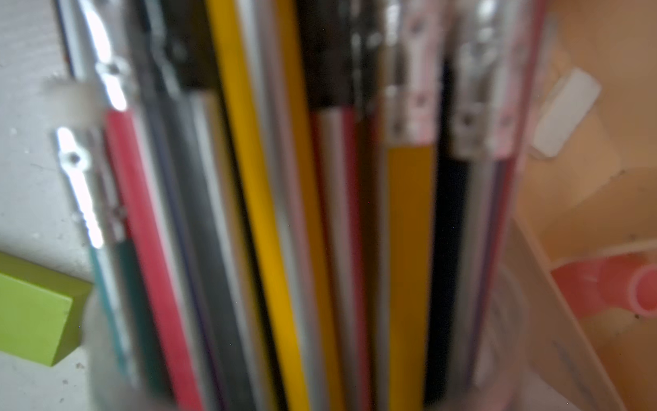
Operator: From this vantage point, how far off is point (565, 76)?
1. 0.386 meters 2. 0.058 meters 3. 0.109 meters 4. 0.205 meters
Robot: 3.
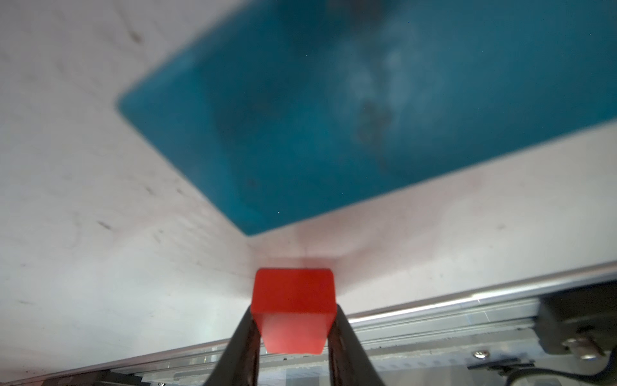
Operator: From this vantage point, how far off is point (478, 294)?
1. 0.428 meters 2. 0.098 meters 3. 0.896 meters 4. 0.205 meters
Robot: 2.
